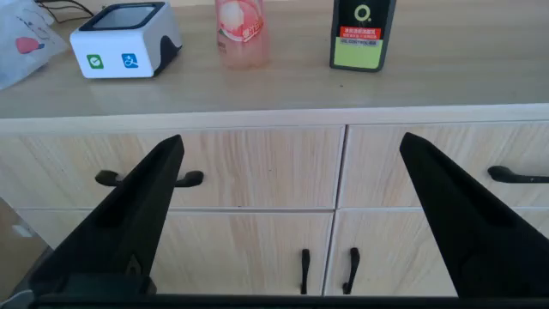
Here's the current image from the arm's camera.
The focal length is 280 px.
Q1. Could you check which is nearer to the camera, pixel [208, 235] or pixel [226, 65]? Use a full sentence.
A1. The nearer to the camera, of pixel [208, 235] and pixel [226, 65], is pixel [226, 65].

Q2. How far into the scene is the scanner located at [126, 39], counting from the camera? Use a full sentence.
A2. From where the picture was taken, the scanner located at [126, 39] is about 32.9 cm away.

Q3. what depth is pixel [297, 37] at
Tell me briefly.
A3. Pixel [297, 37] appears at a camera distance of 46.9 cm.

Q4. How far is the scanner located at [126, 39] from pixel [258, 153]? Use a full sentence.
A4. The 3D distance between the scanner located at [126, 39] and pixel [258, 153] comes to 20.4 cm.

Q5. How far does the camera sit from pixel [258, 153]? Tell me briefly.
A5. The scene depth at pixel [258, 153] is 33.7 cm.

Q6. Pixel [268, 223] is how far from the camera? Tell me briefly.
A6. Pixel [268, 223] appears at a camera distance of 42.0 cm.

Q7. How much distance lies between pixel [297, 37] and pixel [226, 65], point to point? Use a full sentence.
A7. The vector from pixel [297, 37] to pixel [226, 65] has a length of 16.1 cm.

